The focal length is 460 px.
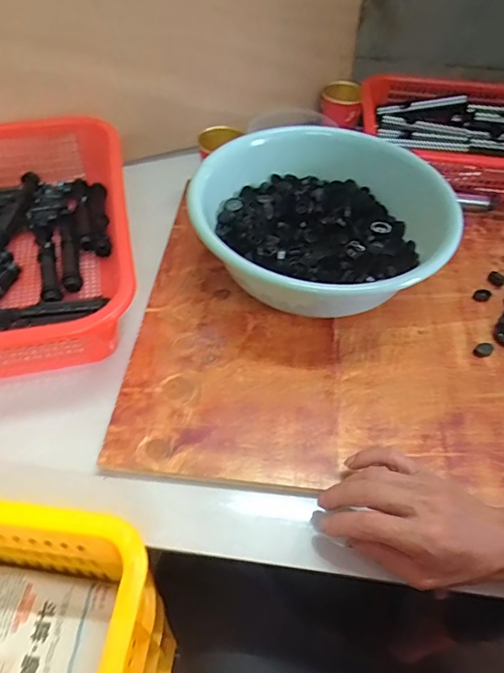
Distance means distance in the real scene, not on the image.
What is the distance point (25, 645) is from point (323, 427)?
33.7cm

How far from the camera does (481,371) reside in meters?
0.501

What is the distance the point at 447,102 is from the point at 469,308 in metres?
0.415

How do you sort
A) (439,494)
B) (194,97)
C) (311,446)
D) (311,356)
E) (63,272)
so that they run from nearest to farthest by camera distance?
(439,494), (311,446), (311,356), (63,272), (194,97)

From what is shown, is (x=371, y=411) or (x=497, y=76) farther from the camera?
(x=497, y=76)

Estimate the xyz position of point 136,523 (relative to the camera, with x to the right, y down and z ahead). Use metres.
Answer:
(-0.103, 0.166, 0.409)

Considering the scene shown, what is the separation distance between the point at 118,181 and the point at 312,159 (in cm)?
26.4

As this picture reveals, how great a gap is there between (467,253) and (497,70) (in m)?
0.390

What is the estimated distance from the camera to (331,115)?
29.51 inches

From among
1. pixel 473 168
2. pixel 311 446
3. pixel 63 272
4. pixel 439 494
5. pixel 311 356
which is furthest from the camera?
pixel 473 168

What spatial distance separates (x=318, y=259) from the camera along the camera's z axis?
579 mm

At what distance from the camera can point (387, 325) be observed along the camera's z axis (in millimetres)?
534

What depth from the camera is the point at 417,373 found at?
1.629ft

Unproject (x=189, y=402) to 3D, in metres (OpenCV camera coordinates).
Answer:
(-0.063, 0.067, 0.463)

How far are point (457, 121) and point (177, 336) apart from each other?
1.966 feet

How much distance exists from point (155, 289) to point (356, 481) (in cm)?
32.3

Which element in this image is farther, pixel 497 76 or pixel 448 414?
pixel 497 76

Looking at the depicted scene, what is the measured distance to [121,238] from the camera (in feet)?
1.572

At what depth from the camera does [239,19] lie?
0.719 meters

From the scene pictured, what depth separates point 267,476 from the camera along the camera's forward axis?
0.422 meters

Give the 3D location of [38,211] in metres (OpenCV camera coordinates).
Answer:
(-0.292, -0.171, 0.627)

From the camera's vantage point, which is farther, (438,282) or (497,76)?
(497,76)

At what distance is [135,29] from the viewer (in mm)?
653
